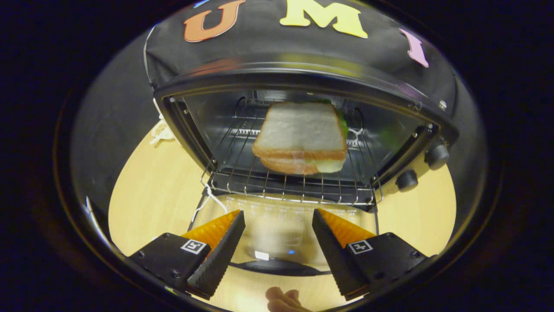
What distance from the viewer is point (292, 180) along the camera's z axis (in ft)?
0.628

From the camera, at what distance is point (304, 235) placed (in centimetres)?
16.3

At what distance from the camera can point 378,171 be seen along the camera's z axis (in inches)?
6.12

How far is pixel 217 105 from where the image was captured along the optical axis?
174 millimetres

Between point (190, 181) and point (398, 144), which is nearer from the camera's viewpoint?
point (398, 144)

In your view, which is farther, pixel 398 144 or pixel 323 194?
pixel 323 194

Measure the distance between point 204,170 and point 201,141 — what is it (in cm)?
6.0

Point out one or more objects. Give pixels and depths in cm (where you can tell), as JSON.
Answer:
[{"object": "toaster oven", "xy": [303, 78]}, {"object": "lowered glass door", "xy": [277, 229]}, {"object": "sandwich", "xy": [301, 136], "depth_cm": 14.3}, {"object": "wire rack", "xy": [285, 188]}]

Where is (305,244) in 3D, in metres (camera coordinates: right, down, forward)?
(0.034, 0.136, 0.154)

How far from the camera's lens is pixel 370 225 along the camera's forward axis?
0.163 m

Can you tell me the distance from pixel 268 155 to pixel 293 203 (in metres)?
0.105

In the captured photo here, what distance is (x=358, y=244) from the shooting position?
0.061 m

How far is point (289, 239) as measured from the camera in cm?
15.9

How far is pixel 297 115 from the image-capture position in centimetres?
16.8

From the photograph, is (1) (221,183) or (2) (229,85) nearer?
(2) (229,85)

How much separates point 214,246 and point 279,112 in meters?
0.184

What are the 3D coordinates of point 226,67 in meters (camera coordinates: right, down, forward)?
(-0.038, -0.072, 0.072)
